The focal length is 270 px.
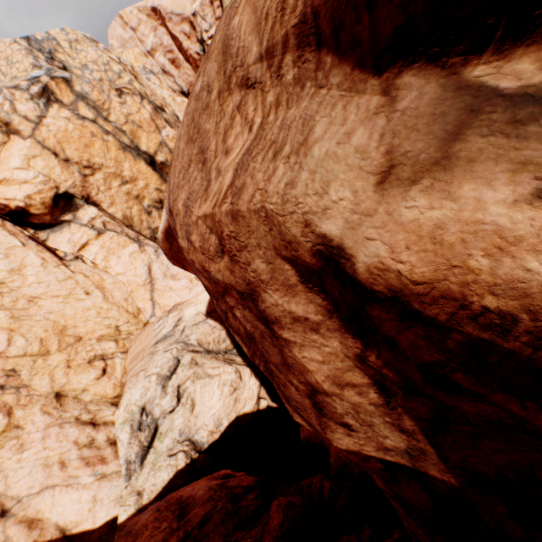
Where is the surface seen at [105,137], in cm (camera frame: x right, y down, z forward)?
(-1299, -1047, 2127)

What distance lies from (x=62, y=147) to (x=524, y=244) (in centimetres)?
2543

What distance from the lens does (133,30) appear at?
35469 mm

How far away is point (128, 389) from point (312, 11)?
13818 mm

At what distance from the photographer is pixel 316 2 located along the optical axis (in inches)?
99.3

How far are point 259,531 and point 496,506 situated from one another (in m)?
6.71

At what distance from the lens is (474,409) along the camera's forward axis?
7.70 ft

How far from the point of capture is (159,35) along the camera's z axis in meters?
34.5

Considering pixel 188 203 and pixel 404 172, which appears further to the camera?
pixel 188 203

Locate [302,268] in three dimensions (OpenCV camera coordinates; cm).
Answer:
(35, -3, 302)

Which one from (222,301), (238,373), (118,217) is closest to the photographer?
(222,301)

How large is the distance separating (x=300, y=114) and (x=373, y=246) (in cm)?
168

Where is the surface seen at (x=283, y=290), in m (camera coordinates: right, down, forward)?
(0.15, 0.24, 3.38)

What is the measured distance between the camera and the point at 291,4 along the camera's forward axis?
9.16 ft

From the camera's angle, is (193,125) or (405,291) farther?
(193,125)

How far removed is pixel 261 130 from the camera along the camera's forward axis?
341cm

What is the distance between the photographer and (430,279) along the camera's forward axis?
1832mm

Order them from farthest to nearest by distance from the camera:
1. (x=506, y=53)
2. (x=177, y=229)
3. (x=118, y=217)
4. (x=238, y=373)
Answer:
(x=118, y=217) → (x=238, y=373) → (x=177, y=229) → (x=506, y=53)

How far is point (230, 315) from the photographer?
570 centimetres

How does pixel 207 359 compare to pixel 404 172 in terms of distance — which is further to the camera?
pixel 207 359

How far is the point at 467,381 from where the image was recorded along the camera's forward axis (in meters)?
1.97

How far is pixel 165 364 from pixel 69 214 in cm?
1449

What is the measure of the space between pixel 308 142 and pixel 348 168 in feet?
2.06
